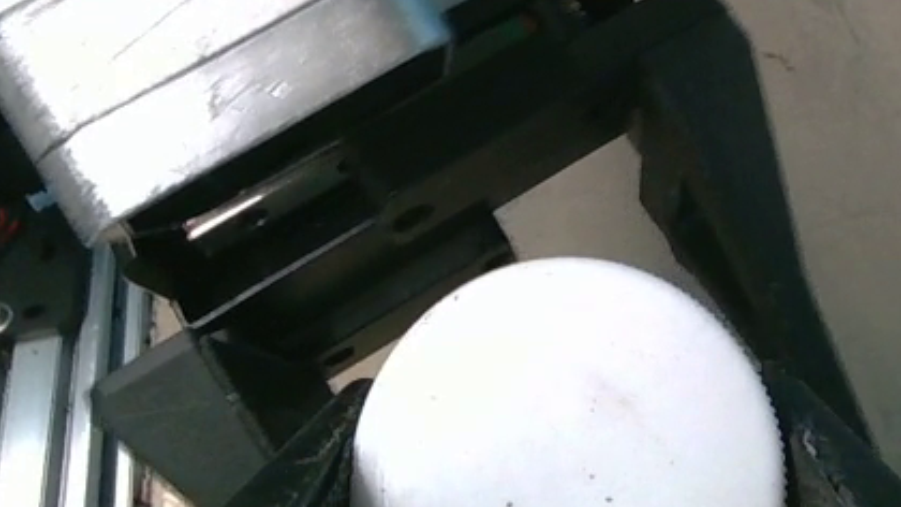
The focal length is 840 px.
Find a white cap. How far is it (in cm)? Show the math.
Pixel: (569, 484)
Edge pixels: (355, 456), (781, 456)
Size in pixels = 781 - 355 = 426 px
Real size ≈ 3.9 cm
Distance = focal length · real size / size in pixels = 840 · 3.9 / 426 = 7.7 cm
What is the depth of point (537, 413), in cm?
7.6
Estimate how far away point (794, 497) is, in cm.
7.8
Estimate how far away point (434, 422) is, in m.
0.077
